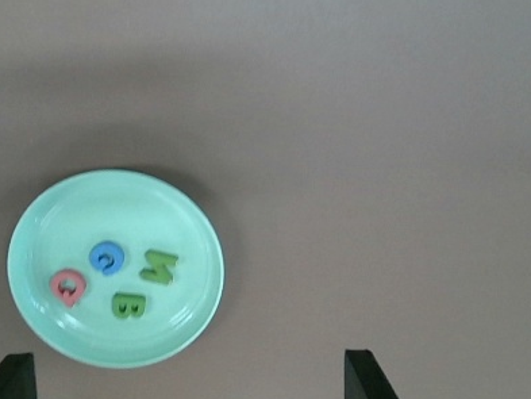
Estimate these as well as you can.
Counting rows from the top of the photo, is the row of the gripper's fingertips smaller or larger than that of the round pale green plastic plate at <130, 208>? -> larger
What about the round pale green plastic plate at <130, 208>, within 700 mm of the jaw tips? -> yes
